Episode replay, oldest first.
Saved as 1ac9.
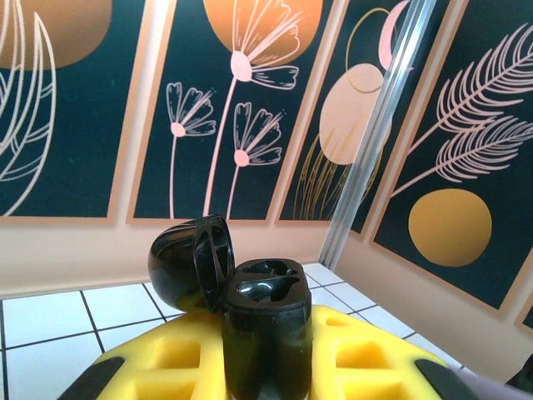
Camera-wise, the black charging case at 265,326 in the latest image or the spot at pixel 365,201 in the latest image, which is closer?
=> The black charging case at 265,326 in the latest image.
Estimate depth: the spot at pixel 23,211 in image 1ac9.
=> Approx. 18.2 inches.
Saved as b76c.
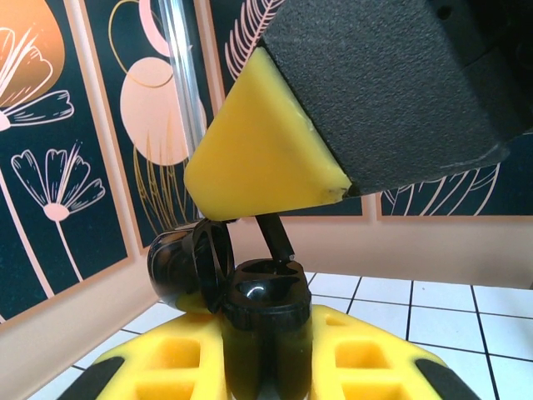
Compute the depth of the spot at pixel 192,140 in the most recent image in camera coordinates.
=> Approx. 33.8 inches.
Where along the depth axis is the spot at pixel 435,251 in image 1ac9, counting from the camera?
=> Approx. 30.0 inches.
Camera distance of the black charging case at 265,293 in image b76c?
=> Approx. 2.9 inches.
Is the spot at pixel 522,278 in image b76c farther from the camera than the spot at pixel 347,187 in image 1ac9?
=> Nope.
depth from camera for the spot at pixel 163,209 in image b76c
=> Approx. 30.9 inches.
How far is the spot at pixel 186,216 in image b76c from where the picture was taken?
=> Approx. 33.6 inches.
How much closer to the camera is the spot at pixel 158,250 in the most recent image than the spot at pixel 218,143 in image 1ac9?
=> 21.2 inches.
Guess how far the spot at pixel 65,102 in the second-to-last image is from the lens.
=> Approx. 17.5 inches.
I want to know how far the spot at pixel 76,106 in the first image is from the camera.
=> Approx. 17.9 inches.
